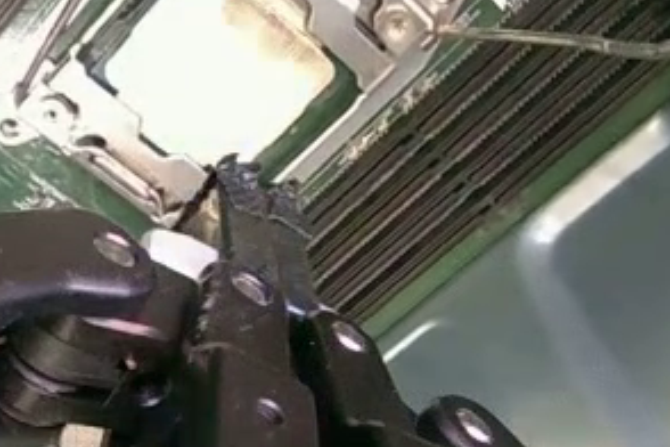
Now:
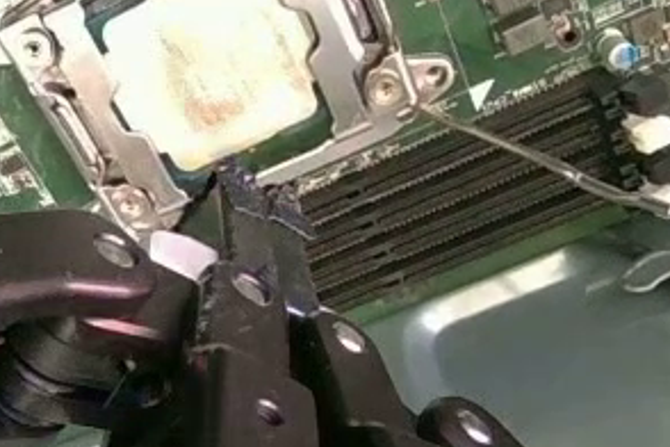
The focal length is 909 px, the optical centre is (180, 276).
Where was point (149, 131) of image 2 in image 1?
[186, 150]
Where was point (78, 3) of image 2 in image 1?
[75, 58]
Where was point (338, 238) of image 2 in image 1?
[412, 183]
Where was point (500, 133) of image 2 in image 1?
[532, 26]
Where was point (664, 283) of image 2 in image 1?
out of view
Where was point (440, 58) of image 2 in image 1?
out of view
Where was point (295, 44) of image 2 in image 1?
[288, 18]
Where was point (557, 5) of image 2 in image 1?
out of view
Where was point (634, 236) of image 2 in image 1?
out of view
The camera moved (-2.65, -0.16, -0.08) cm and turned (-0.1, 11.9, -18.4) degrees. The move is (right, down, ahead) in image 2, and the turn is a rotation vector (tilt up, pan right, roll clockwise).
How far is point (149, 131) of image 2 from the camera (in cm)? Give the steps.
Match in image 1: (186, 150)
Lens distortion: small
Without the rotation = (186, 150) rotated by (0.1, -11.9, 18.4) degrees = (39, 124)
Disparity in x = 39 − 149 = -110 px
Pixels from centre = 39 − 180 = -141 px
Depth = (focal length × move right − pixels from centre × move ahead) / disparity = (909 × (-2.65) − (-141) × (-0.08)) / (-110) = (-2408.85 − 11.28) / (-110) = -2420.13 / (-110) = 22.0 cm
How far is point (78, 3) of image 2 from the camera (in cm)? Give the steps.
Match in image 1: (75, 58)
Lens distortion: small
Without the rotation = (75, 58) rotated by (0.1, -11.9, 18.4) degrees = (-41, -6)
Disparity in x = -41 − 78 = -119 px
Pixels from centre = -41 − 180 = -221 px
Depth = (focal length × move right − pixels from centre × move ahead) / disparity = (909 × (-2.65) − (-221) × (-0.08)) / (-119) = (-2408.85 − 17.68) / (-119) = -2426.53 / (-119) = 20.4 cm
